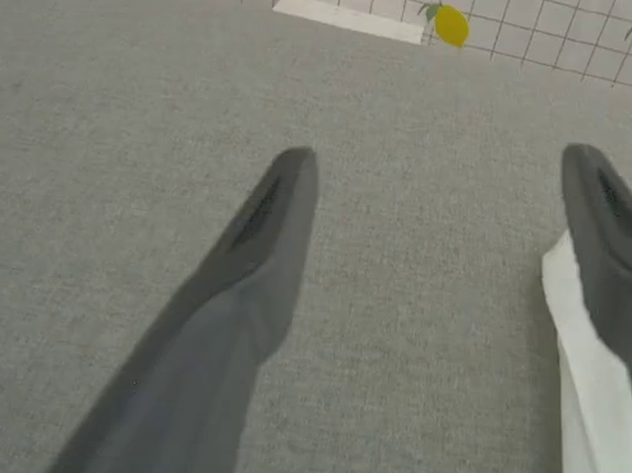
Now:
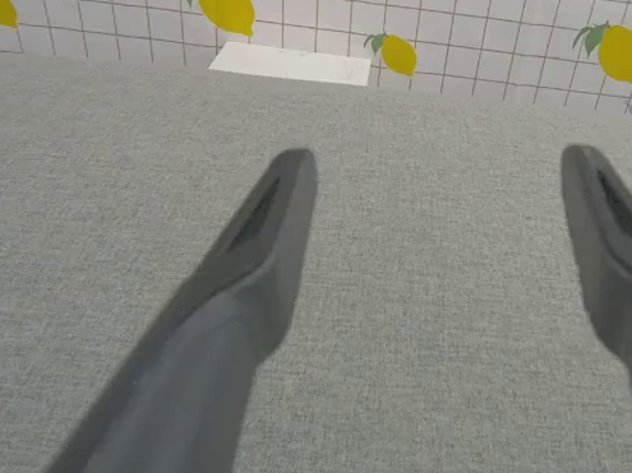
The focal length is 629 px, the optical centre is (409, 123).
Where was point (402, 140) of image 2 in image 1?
[485, 104]
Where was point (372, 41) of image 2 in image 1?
[427, 9]
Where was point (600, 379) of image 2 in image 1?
out of view
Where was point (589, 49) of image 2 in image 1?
out of view
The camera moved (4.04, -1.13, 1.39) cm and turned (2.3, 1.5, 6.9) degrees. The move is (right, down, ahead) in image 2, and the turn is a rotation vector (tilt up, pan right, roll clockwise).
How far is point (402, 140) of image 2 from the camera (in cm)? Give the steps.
Match in image 1: (485, 104)
Lens distortion: small
Without the rotation = (485, 104) rotated by (-2.3, -1.5, -6.9) degrees = (467, 121)
Shift in x = 467 - 402 = 65 px
Pixels from centre = 467 - 409 = 58 px
Depth = (focal length * move right - pixels from centre * move ahead) / shift = (629 * 4.04 - 58 * 1.39) / 65 = (2541.16 - 80.62) / 65 = 2460.54 / 65 = 37.9 cm
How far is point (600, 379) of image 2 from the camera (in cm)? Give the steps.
Match in image 1: out of view, so can't triangulate
Estimated depth ≈ 24.0 cm
